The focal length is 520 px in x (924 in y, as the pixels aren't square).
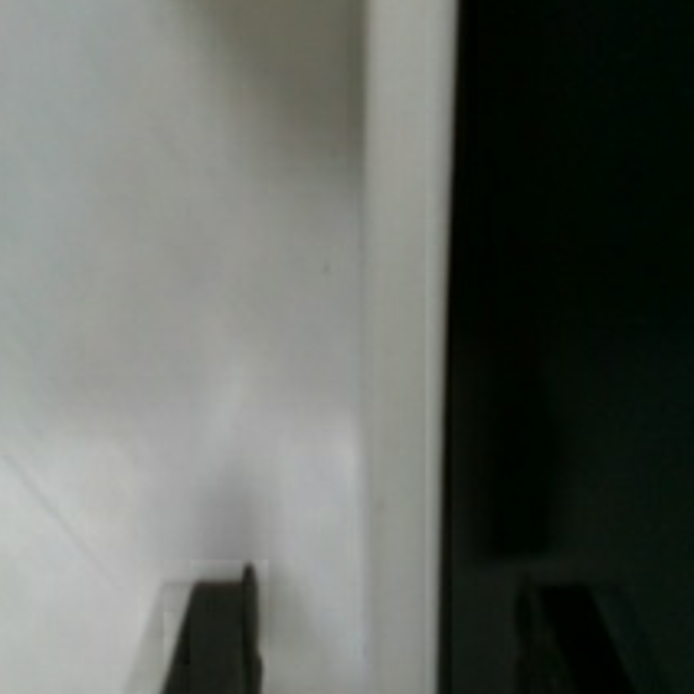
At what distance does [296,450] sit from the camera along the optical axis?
0.09 meters

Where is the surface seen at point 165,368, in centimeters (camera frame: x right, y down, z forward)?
(-2.8, 0.2, 8.1)

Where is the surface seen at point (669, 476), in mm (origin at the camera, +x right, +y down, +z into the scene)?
(51, 11, 81)

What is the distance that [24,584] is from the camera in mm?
88

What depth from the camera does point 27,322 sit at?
0.255ft

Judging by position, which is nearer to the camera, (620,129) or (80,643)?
(620,129)

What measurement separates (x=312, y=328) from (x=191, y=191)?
2.1 centimetres

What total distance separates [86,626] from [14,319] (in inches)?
1.31

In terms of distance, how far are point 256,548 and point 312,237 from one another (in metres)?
0.03

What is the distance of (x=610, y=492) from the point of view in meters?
0.08

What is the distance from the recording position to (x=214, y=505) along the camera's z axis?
8.7 centimetres

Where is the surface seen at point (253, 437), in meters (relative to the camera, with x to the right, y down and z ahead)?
(-0.015, 0.008, 0.085)

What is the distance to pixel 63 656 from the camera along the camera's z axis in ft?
0.30

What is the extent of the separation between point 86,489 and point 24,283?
0.069 ft

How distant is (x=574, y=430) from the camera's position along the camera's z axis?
0.260ft

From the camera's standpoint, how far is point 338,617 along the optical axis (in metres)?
0.09

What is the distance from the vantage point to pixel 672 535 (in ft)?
0.28

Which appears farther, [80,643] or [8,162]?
[80,643]

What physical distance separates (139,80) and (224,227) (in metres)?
0.02
